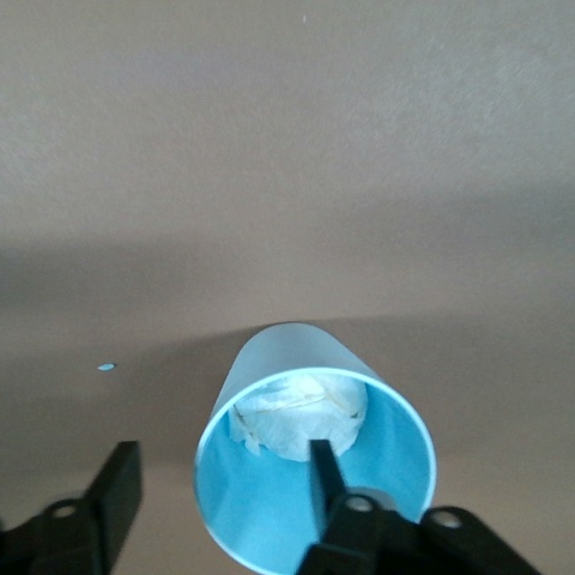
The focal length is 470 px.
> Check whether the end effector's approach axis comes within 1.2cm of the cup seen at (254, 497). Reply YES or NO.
NO
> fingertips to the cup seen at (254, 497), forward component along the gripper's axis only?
14mm
